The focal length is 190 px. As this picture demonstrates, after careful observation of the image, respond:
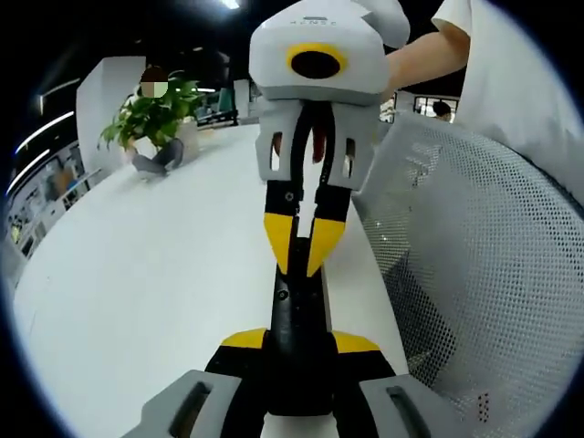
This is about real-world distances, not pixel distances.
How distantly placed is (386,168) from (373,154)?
0.157 metres

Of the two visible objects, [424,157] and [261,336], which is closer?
[261,336]

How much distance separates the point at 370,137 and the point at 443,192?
0.126 meters

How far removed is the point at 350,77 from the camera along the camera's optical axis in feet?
0.251

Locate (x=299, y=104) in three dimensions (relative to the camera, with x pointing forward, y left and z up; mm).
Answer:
(108, 2, 87)

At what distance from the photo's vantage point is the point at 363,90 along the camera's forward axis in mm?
83

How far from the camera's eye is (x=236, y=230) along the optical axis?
224 mm

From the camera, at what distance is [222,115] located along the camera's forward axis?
4.342 ft

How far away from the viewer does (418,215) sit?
7.78 inches

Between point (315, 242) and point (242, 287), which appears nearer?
point (315, 242)

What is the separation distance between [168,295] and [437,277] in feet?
0.879

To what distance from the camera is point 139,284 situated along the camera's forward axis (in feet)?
0.485

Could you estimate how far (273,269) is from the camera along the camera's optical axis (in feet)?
0.580

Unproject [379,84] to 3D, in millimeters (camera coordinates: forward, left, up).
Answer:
(77, -43, 84)

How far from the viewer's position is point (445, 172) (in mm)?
164

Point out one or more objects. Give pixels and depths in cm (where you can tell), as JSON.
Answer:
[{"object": "potted plant", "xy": [151, 114]}, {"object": "white desk", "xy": [146, 274], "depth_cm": 16.0}, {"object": "black remote control", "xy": [298, 310], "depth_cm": 12.4}]

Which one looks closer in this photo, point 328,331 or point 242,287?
point 328,331

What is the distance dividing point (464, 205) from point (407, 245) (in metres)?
0.086
